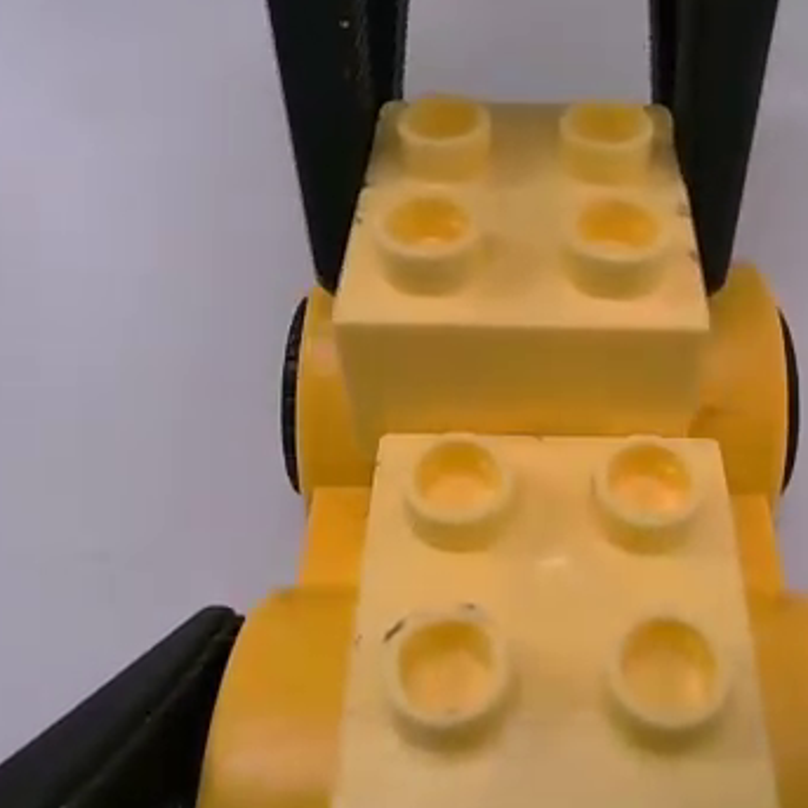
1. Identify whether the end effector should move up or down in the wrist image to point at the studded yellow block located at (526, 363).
up
